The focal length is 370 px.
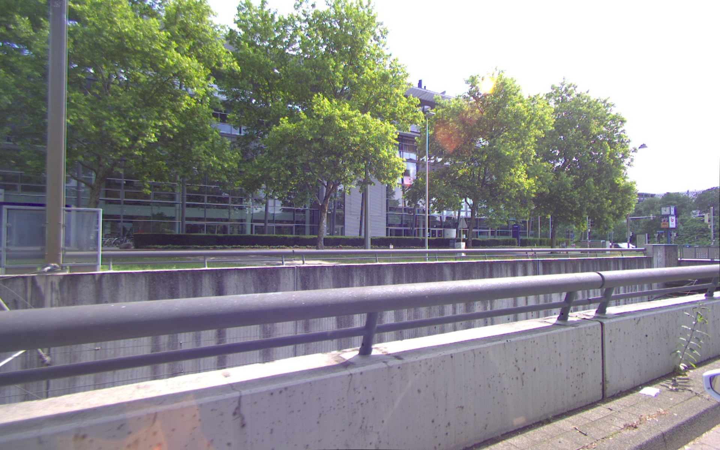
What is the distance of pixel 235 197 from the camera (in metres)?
42.8

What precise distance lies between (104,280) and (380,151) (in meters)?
16.6

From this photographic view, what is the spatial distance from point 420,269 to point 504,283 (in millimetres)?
4087

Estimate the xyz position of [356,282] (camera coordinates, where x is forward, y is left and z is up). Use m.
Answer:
(10.87, 0.18, -1.54)

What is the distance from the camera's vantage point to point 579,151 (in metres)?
35.1

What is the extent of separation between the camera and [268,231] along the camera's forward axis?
32.6 m

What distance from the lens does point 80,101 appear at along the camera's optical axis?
62.5 inches

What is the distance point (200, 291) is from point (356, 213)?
133ft

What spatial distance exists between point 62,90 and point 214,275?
7.87 metres

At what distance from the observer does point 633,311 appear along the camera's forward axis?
62.2 feet

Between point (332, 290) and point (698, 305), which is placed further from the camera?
point (332, 290)

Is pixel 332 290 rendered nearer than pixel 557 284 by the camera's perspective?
Yes

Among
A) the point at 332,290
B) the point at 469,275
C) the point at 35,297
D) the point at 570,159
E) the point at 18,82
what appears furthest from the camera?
the point at 570,159

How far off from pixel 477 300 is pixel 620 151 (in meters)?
31.0

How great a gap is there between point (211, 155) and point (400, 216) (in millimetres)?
45541

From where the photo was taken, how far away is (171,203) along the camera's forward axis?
4665 cm

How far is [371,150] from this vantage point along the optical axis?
22.1 metres

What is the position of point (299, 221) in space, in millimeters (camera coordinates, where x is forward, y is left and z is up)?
(46633, 7957, 753)

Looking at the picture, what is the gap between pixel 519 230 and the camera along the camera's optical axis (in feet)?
163

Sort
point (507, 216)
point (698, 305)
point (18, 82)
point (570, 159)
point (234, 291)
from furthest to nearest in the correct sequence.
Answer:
point (570, 159)
point (507, 216)
point (234, 291)
point (698, 305)
point (18, 82)

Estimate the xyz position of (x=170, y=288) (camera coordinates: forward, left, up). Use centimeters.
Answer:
(845, 441, -135)

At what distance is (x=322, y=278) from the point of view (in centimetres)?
1028

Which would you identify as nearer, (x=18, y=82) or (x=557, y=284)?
(x=18, y=82)
